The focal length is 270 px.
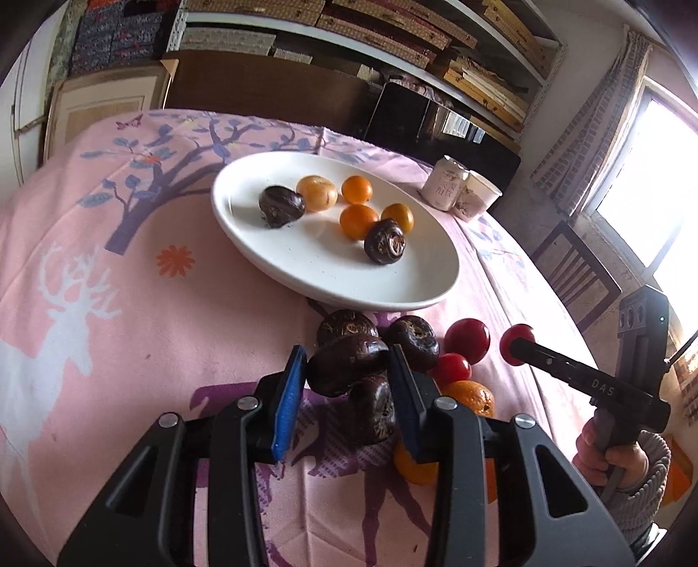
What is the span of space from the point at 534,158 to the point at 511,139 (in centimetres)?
18.7

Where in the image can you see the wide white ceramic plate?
(279, 257)

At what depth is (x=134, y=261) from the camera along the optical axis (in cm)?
16.0

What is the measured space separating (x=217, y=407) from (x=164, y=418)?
7.0 cm

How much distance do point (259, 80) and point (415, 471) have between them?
47.20 inches

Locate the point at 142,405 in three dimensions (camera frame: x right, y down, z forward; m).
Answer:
(-0.111, 0.065, 0.105)

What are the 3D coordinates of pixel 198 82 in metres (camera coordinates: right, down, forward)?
(-0.577, -0.806, 0.703)

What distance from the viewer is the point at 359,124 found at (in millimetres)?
1028

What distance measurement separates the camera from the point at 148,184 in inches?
8.66

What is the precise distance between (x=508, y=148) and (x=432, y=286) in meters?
1.48

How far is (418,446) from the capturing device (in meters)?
0.07

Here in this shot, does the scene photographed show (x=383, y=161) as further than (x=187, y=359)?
Yes

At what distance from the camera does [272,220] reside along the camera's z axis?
8.82 inches

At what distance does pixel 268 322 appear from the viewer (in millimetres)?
176

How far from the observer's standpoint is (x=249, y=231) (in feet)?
0.70

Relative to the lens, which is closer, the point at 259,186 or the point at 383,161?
the point at 259,186

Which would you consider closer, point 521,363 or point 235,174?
point 521,363

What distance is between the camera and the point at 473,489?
4.2 cm
